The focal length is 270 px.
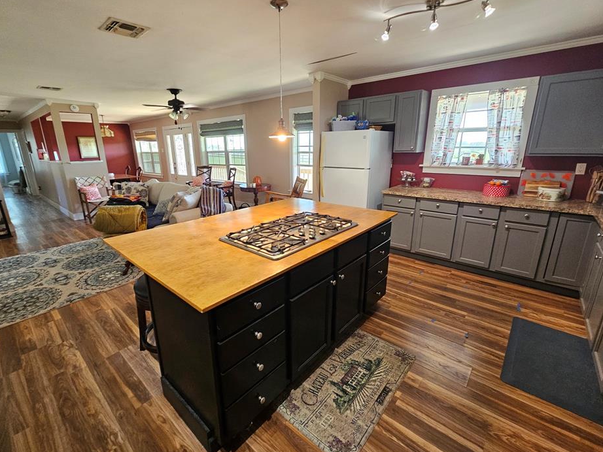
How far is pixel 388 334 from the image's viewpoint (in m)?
2.24

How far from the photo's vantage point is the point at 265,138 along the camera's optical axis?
563 centimetres

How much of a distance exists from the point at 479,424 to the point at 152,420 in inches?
72.6

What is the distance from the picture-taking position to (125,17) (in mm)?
2011

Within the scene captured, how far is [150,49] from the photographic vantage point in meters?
2.70

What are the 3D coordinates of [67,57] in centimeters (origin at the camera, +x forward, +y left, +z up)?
(283, 262, 188)

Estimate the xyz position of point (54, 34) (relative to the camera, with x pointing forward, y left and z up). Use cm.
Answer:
(225, 219, 170)

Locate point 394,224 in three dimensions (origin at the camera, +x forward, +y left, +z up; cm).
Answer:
(371, -126, 2)

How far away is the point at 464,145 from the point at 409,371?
9.70ft

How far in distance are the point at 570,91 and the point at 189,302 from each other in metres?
3.77

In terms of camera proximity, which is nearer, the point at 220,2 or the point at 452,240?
the point at 220,2

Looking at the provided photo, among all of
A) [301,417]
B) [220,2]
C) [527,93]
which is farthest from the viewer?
[527,93]

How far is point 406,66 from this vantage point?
353 cm

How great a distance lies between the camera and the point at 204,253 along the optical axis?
1517 millimetres

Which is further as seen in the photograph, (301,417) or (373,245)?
(373,245)

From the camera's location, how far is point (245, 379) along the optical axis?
129 centimetres

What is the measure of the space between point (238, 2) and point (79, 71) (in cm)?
289

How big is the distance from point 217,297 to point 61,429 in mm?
1358

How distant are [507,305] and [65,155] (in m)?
7.66

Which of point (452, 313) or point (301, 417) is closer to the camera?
point (301, 417)

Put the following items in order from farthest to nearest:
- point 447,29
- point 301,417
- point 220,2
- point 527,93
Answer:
point 527,93 > point 447,29 > point 220,2 > point 301,417

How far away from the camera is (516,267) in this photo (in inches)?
117

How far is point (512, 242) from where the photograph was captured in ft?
9.70
